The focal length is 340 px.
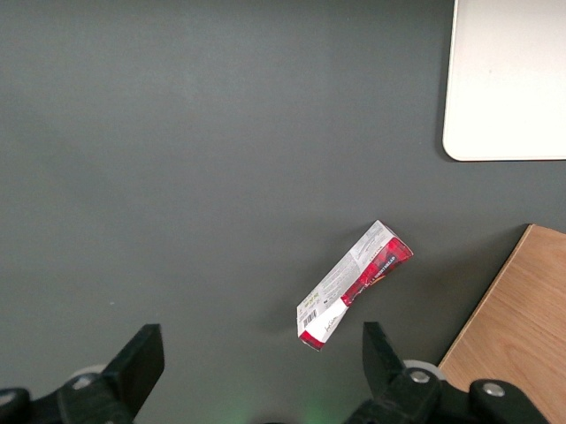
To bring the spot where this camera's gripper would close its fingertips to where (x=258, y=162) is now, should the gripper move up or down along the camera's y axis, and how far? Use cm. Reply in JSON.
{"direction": "up", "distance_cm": 14.1}

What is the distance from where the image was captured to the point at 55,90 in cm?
53.1

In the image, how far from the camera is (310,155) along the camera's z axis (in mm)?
555

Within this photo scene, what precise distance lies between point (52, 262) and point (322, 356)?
0.52 m

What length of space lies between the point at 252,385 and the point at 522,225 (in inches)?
22.41

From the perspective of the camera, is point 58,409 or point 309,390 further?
point 309,390

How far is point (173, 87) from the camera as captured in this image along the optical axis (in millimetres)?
530

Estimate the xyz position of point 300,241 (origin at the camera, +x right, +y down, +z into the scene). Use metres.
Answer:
(0.025, 0.043, 0.590)

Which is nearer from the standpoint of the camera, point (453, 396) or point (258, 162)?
point (453, 396)

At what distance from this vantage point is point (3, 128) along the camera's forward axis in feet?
1.79

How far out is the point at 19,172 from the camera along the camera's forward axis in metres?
0.56

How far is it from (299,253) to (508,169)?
0.37m

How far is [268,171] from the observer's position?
56.2cm

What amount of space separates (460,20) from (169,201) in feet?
1.74

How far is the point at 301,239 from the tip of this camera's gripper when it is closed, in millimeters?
428

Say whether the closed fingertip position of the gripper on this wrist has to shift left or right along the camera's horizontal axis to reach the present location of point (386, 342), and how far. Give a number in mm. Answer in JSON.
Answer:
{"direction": "right", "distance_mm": 49}

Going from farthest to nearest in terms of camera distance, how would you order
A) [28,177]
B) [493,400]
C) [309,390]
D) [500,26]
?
[309,390] > [28,177] > [500,26] > [493,400]

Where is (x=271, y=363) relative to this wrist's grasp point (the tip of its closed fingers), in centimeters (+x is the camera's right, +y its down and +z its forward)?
(-1.6, 22.7, 48.6)

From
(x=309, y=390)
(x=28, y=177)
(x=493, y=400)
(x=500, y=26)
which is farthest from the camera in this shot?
(x=309, y=390)

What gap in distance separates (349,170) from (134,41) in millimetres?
385

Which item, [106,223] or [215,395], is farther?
[215,395]

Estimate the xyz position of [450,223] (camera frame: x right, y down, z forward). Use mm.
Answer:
(281, 11, 583)

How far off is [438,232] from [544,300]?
0.17m

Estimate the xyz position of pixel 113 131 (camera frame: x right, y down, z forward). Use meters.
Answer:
(-0.275, -0.137, 0.545)

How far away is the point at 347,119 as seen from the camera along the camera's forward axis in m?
0.54

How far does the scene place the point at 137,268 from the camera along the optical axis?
1.976 ft

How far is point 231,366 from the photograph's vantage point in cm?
65.1
